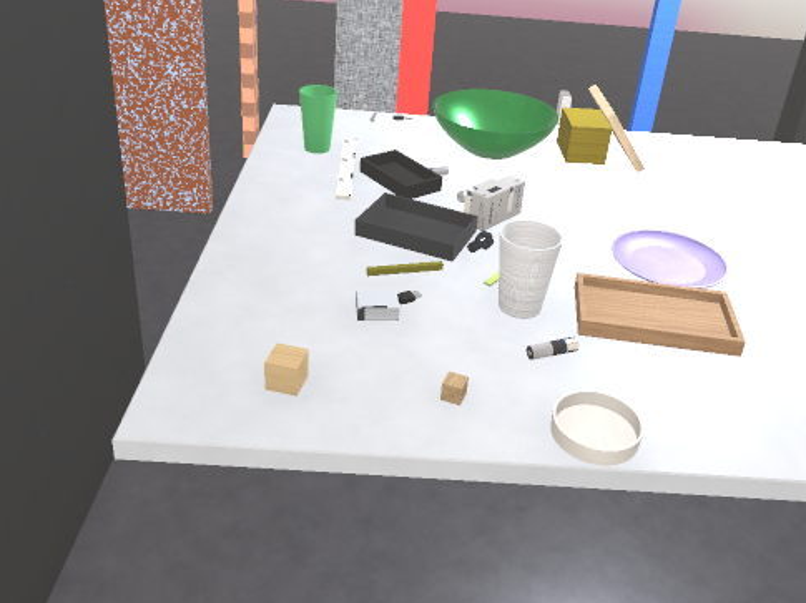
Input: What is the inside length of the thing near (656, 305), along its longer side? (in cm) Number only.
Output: 19
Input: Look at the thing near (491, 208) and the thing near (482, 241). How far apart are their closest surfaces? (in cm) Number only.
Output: 4
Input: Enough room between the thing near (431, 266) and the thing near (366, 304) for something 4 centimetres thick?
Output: yes
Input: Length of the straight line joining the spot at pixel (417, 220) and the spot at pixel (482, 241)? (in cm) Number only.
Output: 13
